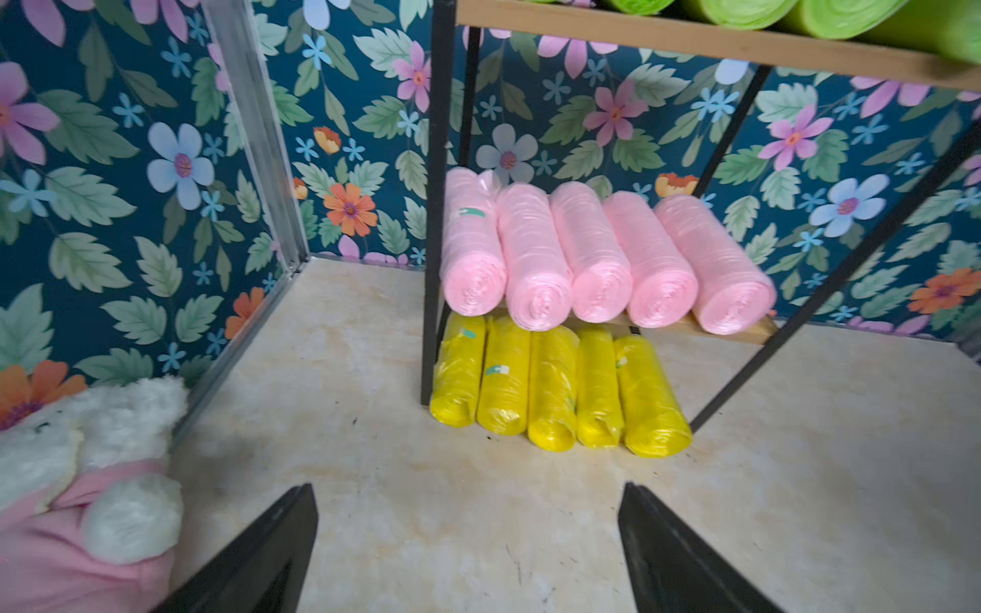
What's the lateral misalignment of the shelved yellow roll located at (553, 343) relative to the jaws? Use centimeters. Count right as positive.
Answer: 9.3
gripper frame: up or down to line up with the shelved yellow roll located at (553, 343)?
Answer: down
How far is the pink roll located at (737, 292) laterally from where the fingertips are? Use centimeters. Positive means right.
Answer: 18.4
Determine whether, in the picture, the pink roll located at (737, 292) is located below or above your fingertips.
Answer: above
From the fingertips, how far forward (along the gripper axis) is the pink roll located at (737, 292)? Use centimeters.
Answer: 15.5
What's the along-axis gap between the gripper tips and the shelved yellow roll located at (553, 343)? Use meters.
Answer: 0.279
